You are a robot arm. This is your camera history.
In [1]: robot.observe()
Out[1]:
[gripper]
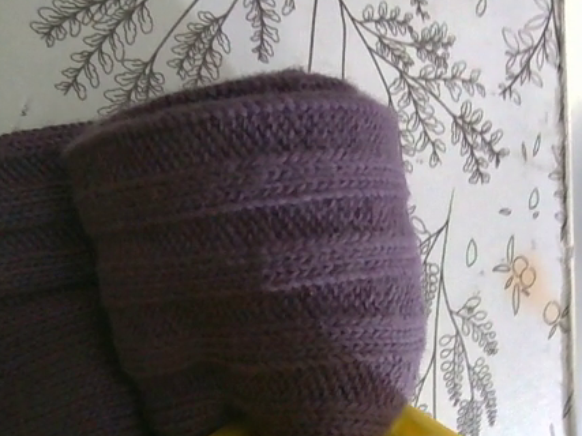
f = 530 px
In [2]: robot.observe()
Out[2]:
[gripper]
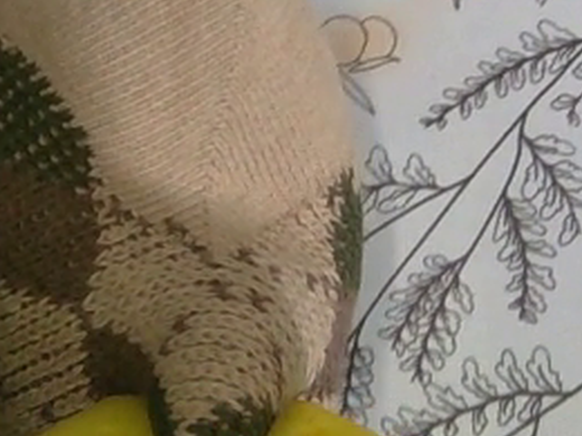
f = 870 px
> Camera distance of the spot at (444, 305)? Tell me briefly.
The depth is 0.124 m.
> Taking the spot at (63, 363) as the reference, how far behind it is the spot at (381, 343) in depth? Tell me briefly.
Roughly 0.035 m farther from the camera.
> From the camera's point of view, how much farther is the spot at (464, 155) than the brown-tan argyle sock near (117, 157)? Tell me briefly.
Around 0.041 m deeper.
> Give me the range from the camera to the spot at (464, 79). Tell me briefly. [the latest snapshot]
Maybe 0.133 m.
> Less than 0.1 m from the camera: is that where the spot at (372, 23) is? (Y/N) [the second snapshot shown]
N
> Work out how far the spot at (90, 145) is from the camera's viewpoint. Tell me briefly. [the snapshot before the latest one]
Somewhere near 0.086 m.
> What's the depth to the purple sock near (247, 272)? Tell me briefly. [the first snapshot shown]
The purple sock near (247, 272) sits about 0.074 m away.
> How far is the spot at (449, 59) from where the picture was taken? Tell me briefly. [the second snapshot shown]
It's 0.134 m away.
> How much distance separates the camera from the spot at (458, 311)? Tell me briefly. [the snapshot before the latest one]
Its depth is about 0.128 m.
